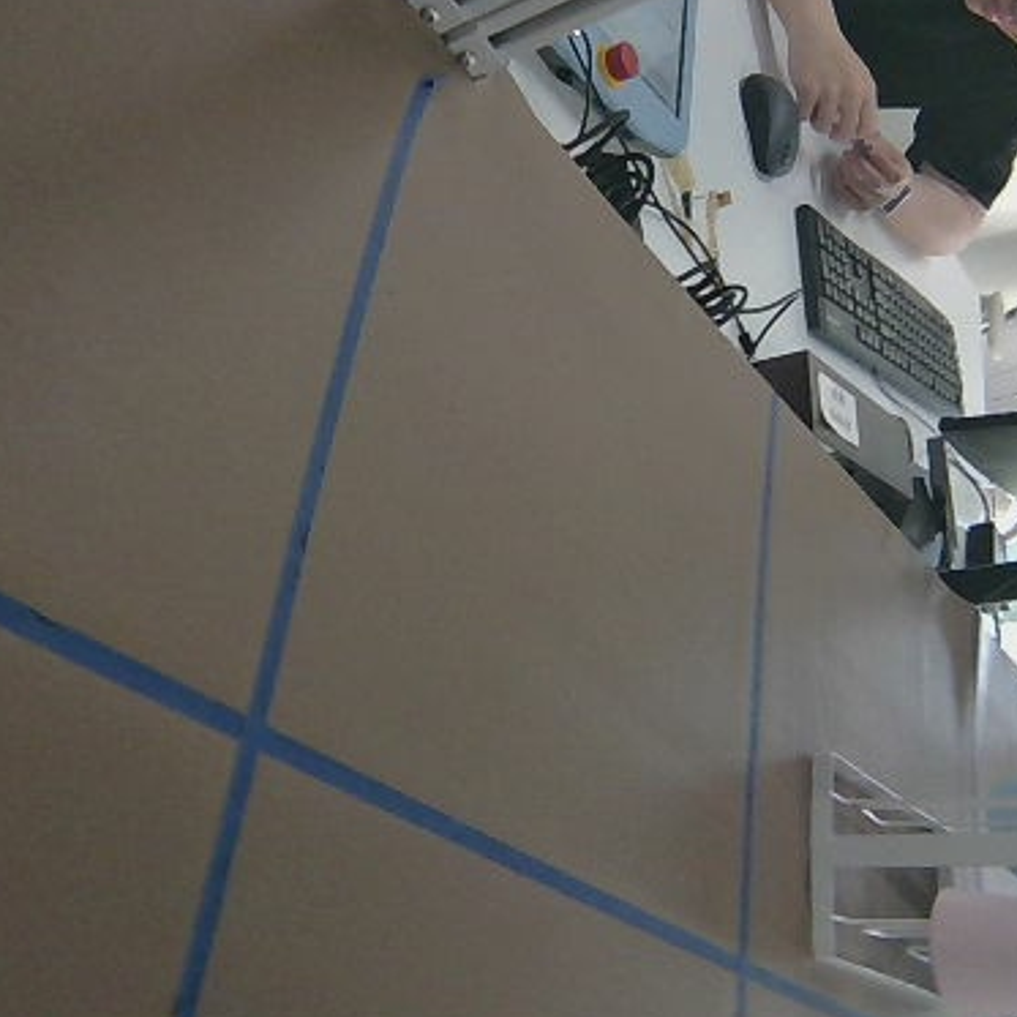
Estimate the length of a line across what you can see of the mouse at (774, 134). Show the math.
Physical span: about 10.0 cm
Edges: (763, 75), (783, 174)
Span in the image = sqrt((783 - 763)^2 + (174 - 75)^2) = 101 px
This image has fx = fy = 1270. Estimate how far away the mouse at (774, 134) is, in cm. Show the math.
Distance from the camera = focal length * physical span / span in the image = 1270 * 10.0 / 101 = 125.7 cm
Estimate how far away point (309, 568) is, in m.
0.519
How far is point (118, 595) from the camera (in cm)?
44.3
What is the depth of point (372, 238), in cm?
59.4
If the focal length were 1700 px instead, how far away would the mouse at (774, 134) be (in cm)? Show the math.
Distance from the camera = focal length * physical span / span in the image = 1700 * 10.0 / 101 = 168.3 cm
